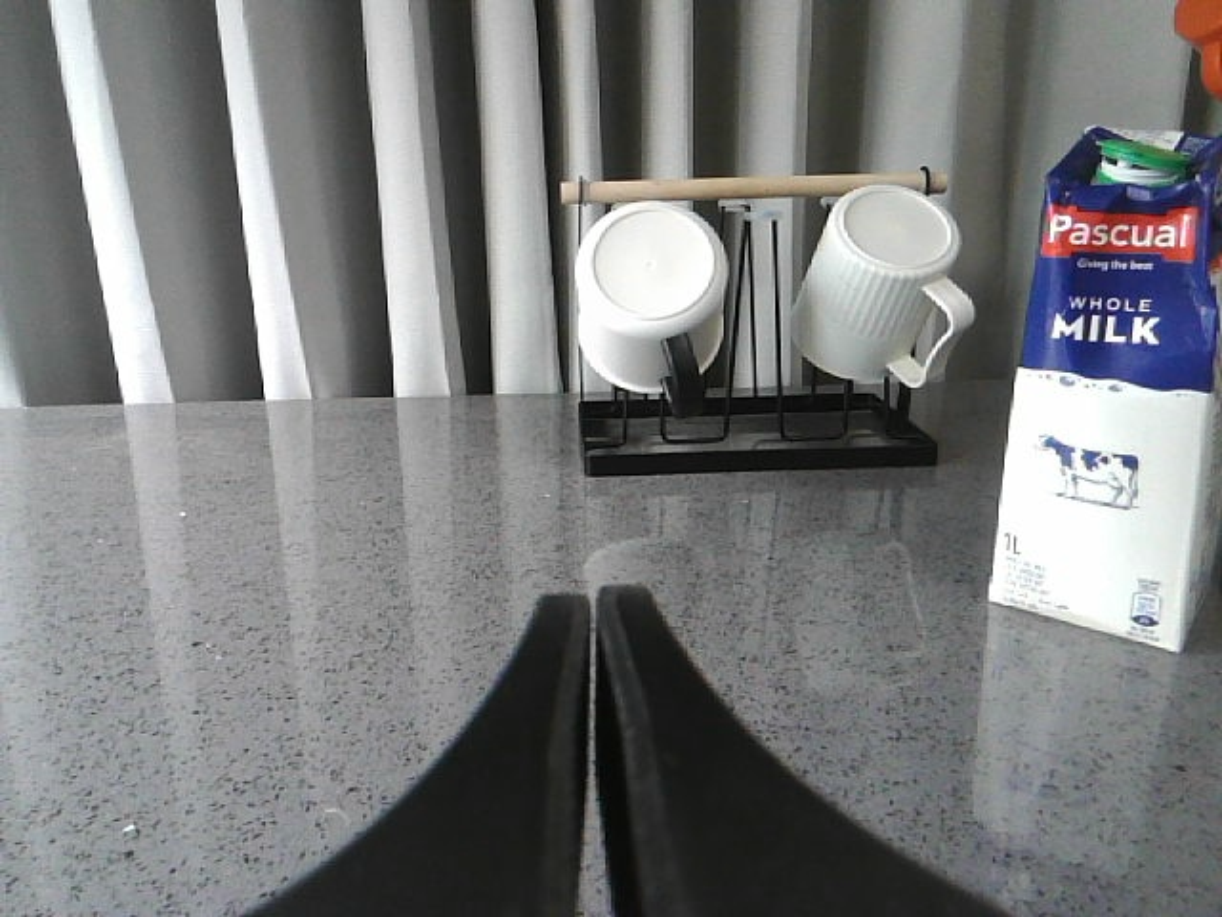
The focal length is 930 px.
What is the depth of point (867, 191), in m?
0.56
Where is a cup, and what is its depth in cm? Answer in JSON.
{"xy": [875, 281], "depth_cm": 53.9}
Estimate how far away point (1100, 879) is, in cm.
26.6
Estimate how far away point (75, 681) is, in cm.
37.6
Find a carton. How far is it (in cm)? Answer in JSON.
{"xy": [1110, 507], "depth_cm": 38.9}
